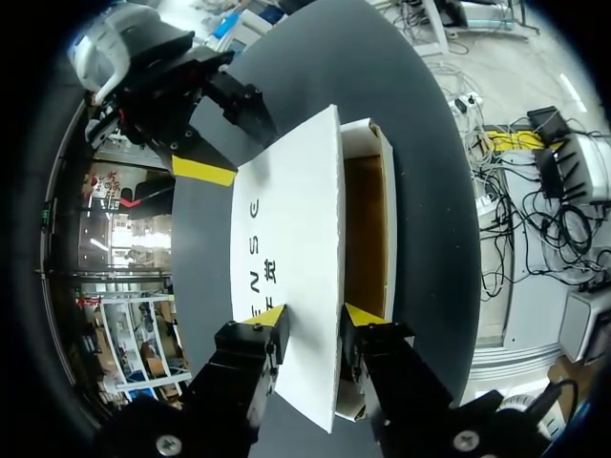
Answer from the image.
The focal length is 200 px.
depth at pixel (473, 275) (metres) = 0.101
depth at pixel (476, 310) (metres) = 0.096
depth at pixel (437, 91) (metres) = 0.110
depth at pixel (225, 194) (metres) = 0.294
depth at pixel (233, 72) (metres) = 0.372
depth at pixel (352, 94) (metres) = 0.161
